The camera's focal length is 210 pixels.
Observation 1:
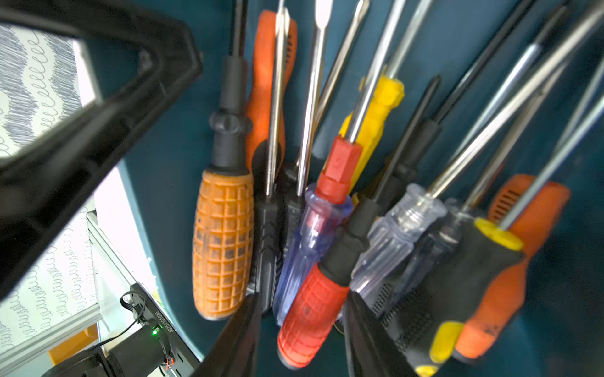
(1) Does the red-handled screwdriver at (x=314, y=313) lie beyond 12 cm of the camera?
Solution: No.
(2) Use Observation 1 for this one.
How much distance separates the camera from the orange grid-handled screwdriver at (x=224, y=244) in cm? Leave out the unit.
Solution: 9.0
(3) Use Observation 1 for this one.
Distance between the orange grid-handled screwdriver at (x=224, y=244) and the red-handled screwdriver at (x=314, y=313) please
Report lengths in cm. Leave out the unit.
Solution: 4.6
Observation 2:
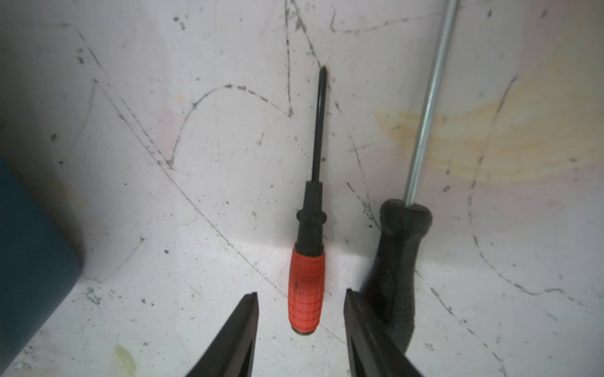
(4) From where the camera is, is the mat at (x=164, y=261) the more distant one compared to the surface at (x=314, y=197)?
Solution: Yes.
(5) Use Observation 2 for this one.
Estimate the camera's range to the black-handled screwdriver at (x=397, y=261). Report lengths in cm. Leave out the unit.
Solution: 9.4
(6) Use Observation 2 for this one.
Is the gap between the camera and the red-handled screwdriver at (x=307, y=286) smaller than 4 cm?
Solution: No.
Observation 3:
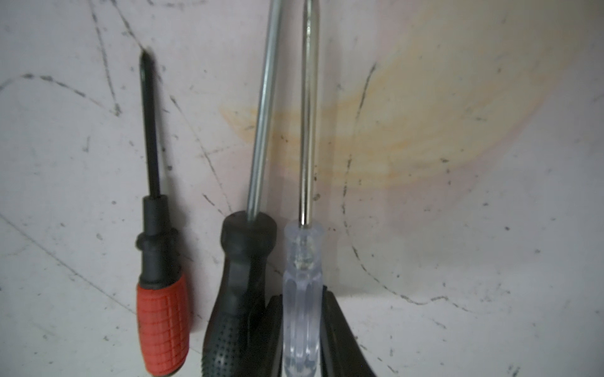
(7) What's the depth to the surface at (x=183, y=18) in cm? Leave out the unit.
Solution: 7.3
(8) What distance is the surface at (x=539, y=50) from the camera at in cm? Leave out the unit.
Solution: 7.4
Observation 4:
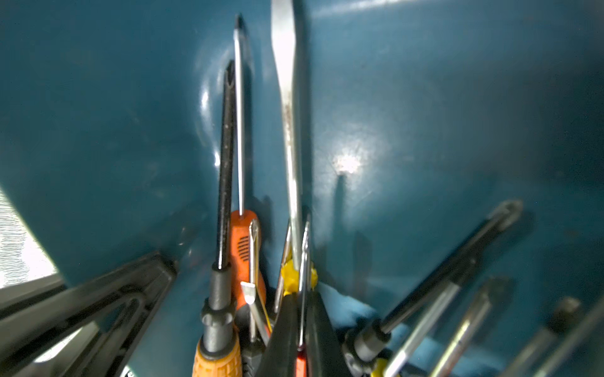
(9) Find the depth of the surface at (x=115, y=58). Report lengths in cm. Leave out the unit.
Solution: 6.7
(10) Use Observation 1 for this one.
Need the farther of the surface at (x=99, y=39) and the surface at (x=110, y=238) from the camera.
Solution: surface at (x=110, y=238)
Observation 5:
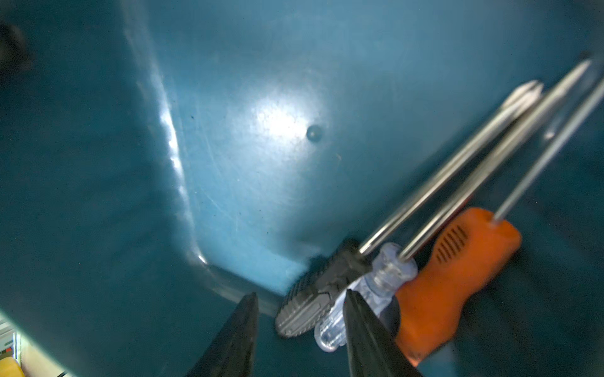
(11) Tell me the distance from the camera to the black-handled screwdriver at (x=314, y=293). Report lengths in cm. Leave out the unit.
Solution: 10.7
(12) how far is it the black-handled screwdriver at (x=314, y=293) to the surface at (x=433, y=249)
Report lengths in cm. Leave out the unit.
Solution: 5.9
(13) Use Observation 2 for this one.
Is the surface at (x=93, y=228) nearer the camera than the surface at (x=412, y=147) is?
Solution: No.
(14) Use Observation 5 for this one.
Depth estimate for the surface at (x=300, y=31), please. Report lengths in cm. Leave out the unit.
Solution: 6.7
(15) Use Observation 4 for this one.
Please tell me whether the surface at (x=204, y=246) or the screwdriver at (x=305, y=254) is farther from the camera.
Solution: surface at (x=204, y=246)
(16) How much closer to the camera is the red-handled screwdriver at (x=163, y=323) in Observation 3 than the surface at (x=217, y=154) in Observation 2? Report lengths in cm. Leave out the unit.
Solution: 2.7
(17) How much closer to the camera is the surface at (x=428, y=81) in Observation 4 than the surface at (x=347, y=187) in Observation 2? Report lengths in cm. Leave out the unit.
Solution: 4.8
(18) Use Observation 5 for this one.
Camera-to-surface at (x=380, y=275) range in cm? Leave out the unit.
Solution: 9.5
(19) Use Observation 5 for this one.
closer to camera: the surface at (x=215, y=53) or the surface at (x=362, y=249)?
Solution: surface at (x=215, y=53)
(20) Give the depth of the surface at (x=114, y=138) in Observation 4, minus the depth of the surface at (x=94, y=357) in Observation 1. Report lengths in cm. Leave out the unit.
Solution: -21.7
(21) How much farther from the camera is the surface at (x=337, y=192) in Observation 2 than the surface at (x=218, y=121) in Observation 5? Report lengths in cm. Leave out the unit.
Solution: 2.2
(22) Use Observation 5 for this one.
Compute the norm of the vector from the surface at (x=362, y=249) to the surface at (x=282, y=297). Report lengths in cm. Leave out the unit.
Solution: 6.2
